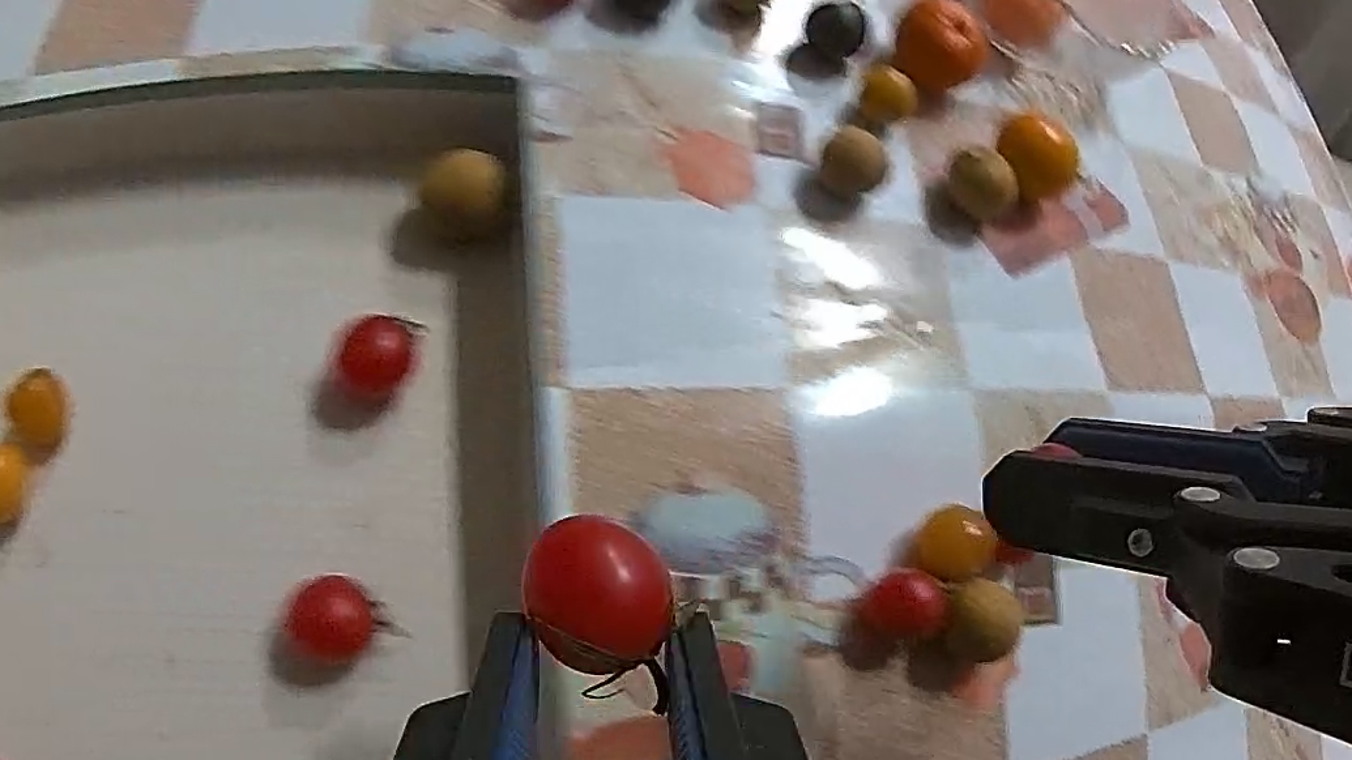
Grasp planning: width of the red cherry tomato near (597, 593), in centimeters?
2.2 cm

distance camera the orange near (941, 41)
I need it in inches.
10.2 in

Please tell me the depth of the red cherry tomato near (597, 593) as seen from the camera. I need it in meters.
0.112 m

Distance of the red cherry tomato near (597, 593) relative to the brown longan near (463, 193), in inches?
5.4 in

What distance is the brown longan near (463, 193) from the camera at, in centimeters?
21.2 cm

